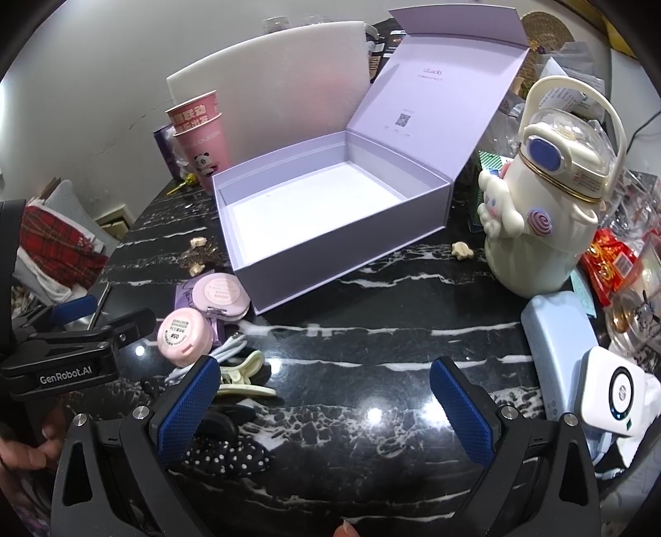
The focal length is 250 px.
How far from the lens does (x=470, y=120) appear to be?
19.5 cm

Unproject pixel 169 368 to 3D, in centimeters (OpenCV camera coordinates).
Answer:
(-15.0, 8.3, 20.1)

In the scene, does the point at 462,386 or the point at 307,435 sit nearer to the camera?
the point at 462,386

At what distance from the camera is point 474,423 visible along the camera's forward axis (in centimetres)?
6.4

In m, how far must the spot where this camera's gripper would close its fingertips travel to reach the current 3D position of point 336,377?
0.06

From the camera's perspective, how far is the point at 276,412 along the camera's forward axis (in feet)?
0.55

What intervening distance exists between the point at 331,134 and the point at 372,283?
284 mm

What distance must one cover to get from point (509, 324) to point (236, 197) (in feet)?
1.26

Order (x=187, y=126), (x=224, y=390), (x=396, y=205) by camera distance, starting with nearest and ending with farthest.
(x=224, y=390) → (x=396, y=205) → (x=187, y=126)

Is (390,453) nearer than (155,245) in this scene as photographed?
Yes

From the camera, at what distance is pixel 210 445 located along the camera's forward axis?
137mm

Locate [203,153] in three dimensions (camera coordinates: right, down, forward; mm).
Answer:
(-192, -202, 331)

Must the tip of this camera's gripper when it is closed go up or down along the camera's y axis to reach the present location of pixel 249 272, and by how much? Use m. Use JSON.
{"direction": "up", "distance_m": 0.044}

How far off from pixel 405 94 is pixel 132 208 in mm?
1033

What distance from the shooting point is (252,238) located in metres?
0.29

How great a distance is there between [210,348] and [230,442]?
3.19 inches

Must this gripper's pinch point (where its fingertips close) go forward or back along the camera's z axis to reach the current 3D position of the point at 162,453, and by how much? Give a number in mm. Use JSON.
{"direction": "back", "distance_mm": 76}

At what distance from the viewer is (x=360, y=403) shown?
166 mm

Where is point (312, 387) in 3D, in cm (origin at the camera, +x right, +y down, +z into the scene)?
(-1.0, 7.8, 17.8)

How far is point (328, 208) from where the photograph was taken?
1.022 feet

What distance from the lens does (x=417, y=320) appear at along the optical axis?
0.658ft

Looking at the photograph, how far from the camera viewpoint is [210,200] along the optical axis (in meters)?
0.39

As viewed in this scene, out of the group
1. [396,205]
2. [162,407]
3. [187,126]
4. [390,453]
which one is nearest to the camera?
[162,407]

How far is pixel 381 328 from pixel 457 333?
0.211 feet

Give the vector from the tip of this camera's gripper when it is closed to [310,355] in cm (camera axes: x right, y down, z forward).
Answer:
(-1.3, 2.2, 6.7)

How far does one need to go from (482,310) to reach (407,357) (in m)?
0.08
